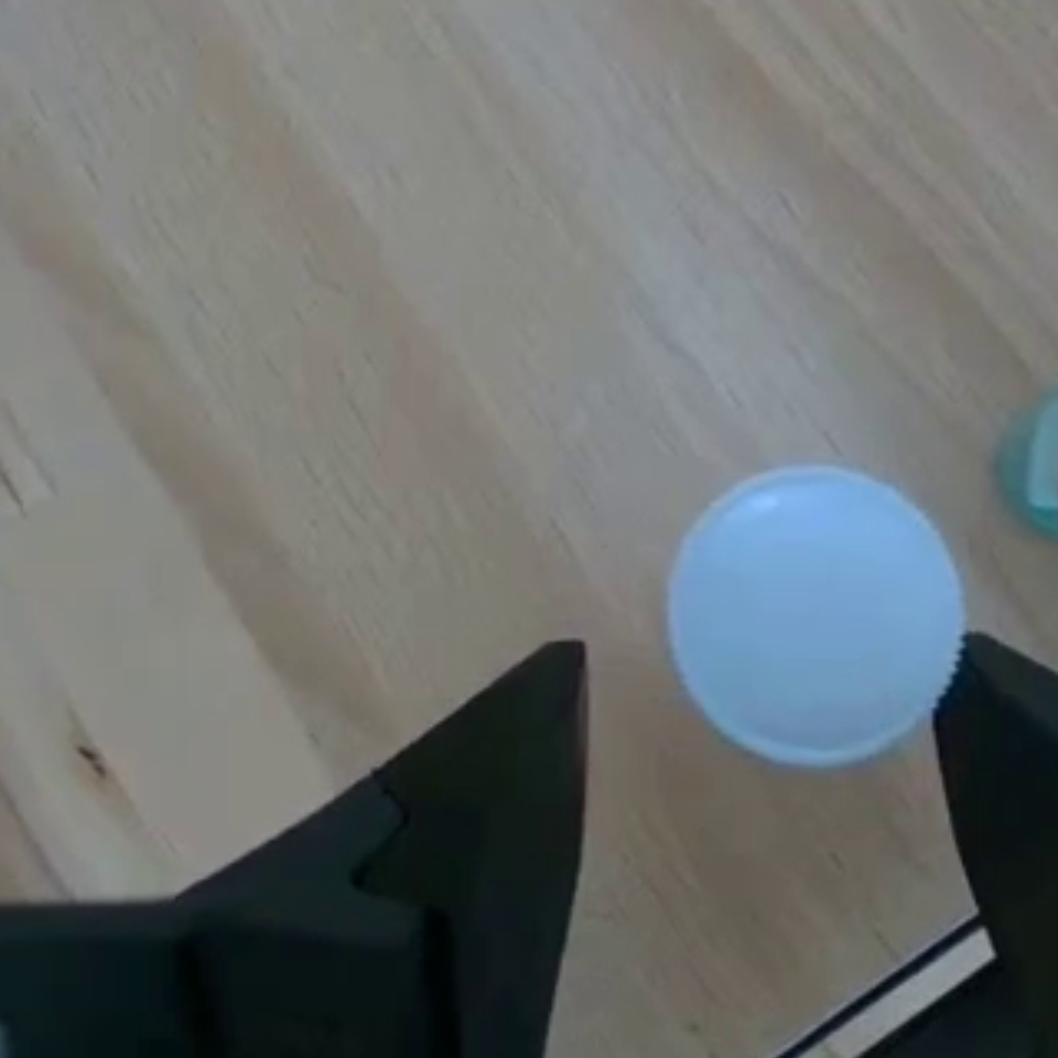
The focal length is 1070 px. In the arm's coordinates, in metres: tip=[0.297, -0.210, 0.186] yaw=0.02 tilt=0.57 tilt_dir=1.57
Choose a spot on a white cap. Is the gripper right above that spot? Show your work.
White cap: at (811, 616)
Where the gripper would land: (769, 689)
Gap right in the picture ~ 0.001 m
Gap up in the picture ~ 0.005 m
Picture right, in the arm's axes = (cos(yaw), sin(yaw)) = (cos(0.02), sin(0.02)) = (1.000, 0.020)
Picture up, in the arm's axes = (-sin(yaw), cos(yaw)) = (-0.020, 1.000)
Move = gap right * picture right + gap up * picture up = 0.001 * (1.000, 0.020) + 0.005 * (-0.020, 1.000) = (0.001, 0.005) m
Goal = tip + move = (0.297, -0.210) + (0.001, 0.005) = (0.298, -0.205) m
Distance to move = sqrt(0.001**2 + 0.005**2) = 0.005 m
Lined up (within 0.02 m)? 0.005 < 0.02, so yes
